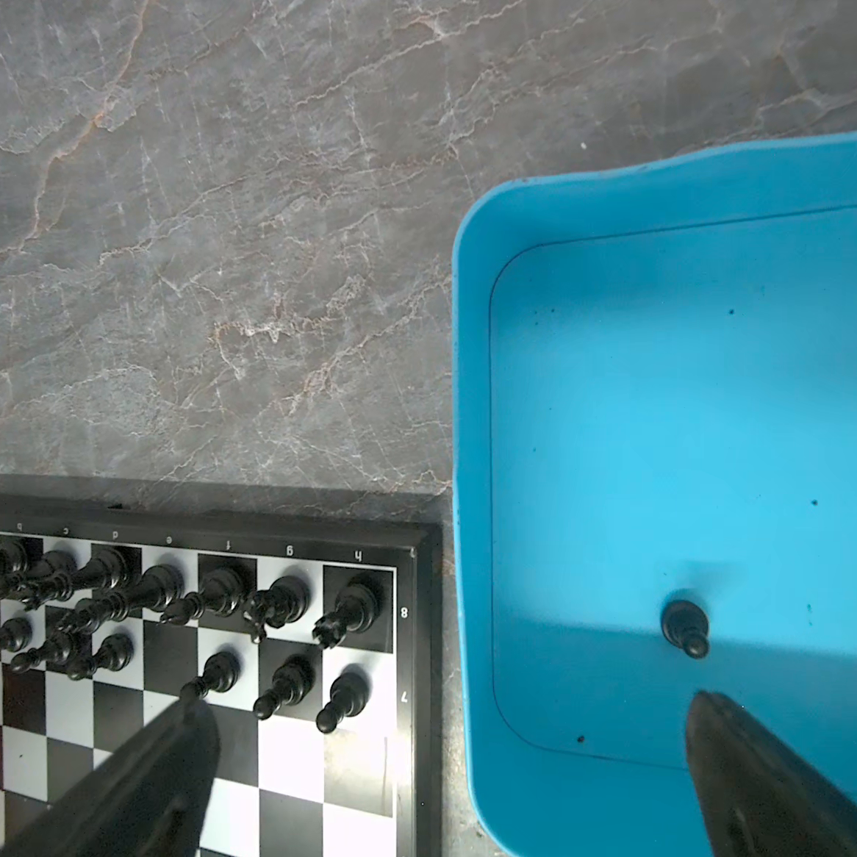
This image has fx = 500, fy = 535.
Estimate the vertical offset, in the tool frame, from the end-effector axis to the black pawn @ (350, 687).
84 millimetres down

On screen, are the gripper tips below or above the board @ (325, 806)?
Above

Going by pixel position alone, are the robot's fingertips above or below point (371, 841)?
Above

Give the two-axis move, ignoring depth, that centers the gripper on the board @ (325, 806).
50 millimetres to the left / 135 millimetres down

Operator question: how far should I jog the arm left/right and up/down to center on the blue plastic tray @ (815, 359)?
125 millimetres to the right / 35 millimetres up

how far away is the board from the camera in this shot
207 millimetres

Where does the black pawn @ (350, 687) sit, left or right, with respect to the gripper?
Left

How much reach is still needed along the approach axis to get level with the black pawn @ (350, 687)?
73 millimetres

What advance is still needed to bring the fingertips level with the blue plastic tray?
97 millimetres

